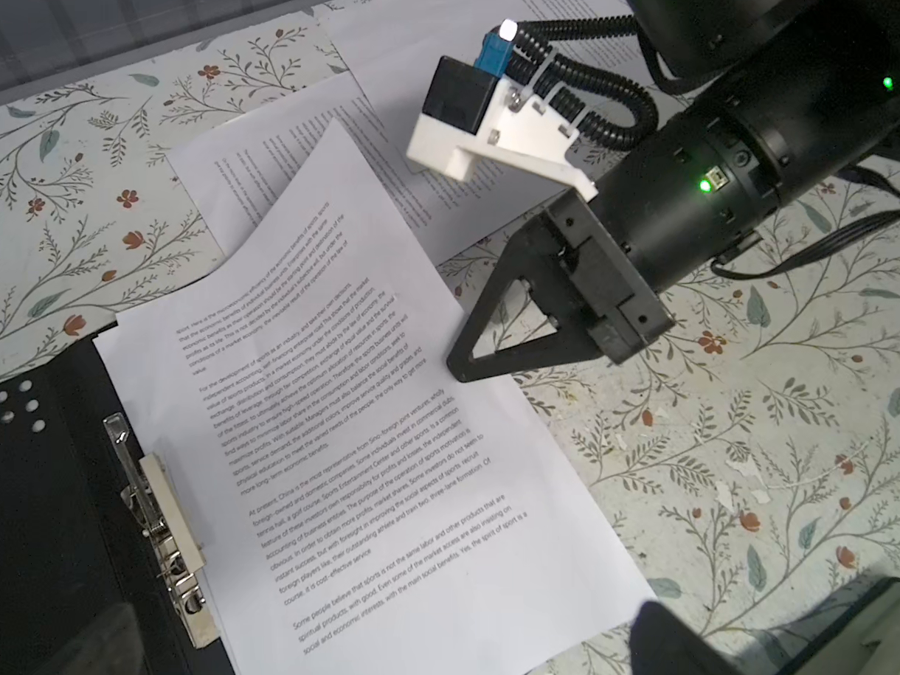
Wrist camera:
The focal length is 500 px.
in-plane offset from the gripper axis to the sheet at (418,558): right by 0.024 metres, down by 0.148 metres
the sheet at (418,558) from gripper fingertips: 0.212 metres
